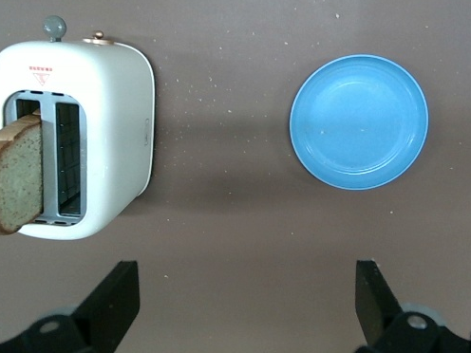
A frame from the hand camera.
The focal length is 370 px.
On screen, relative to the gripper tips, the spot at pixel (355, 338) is lower.
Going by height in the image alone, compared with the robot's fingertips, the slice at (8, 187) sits higher.
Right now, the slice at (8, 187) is 302 mm from the gripper tips.
